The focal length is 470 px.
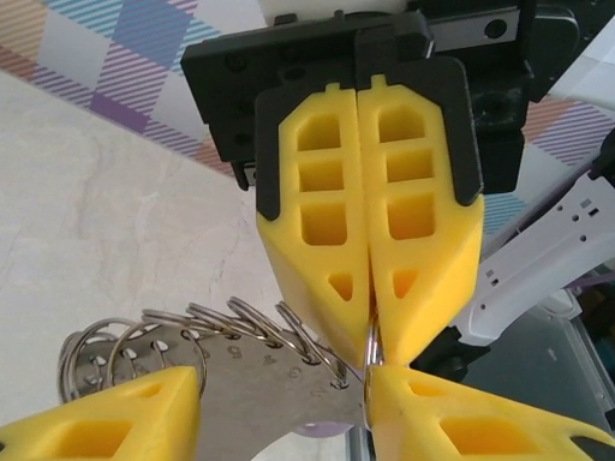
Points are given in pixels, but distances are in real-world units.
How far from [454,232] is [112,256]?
470 mm

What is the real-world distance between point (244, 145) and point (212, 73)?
29 mm

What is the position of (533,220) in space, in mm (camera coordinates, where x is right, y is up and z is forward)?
(393, 18, 840)

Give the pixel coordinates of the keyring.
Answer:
[250,391]

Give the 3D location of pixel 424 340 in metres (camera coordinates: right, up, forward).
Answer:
(0.025, -0.024, 0.105)

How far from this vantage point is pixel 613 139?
0.401 metres

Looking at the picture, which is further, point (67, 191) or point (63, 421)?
point (67, 191)

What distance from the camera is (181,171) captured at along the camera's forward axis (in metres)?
0.651

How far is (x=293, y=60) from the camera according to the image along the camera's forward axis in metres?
0.133

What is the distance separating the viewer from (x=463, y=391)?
8.0cm

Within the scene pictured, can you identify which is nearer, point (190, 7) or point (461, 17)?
point (461, 17)

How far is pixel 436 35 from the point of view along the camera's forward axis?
0.449 feet

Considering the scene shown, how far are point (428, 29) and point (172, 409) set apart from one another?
10.9cm

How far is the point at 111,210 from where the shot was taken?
539 mm

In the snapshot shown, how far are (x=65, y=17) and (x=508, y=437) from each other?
2.373 ft

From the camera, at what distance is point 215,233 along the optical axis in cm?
60.9

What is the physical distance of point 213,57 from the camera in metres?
0.133

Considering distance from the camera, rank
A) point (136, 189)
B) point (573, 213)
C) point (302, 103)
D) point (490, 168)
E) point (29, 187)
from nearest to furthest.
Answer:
point (302, 103)
point (490, 168)
point (573, 213)
point (29, 187)
point (136, 189)
